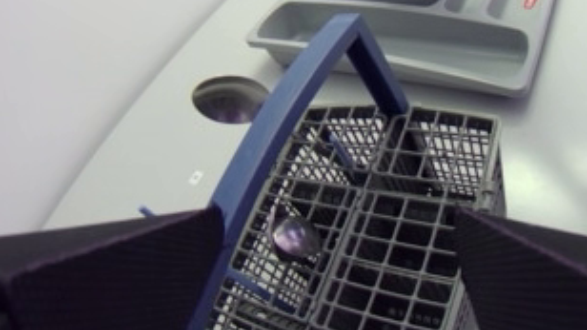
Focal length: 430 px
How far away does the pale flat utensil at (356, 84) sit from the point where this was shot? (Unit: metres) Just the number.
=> Not in frame.
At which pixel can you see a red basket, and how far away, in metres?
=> Not in the image.
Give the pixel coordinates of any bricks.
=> No bricks in view.
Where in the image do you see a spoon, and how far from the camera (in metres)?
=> (296, 239), 0.236m
